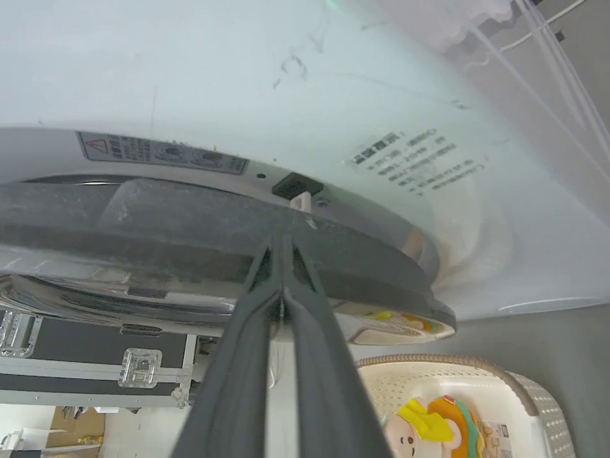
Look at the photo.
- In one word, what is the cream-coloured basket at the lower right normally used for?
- Storage
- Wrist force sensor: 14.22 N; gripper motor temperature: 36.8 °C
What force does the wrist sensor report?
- 14.22 N
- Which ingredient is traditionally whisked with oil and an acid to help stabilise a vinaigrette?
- Mustard
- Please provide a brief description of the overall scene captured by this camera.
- The view shows the dark jaws of a gripper in front of a large, pale, glossy appliance-like object with a rounded dark rim and printed labels. Below it are a black case with metal fittings and a cream-coloured basket holding colourful toy-like items. The scene appears tilted and somewhat hazy.
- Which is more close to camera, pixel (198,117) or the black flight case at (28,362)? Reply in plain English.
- Pixel (198,117) sits closer.
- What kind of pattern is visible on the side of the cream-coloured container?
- Rows of small holes
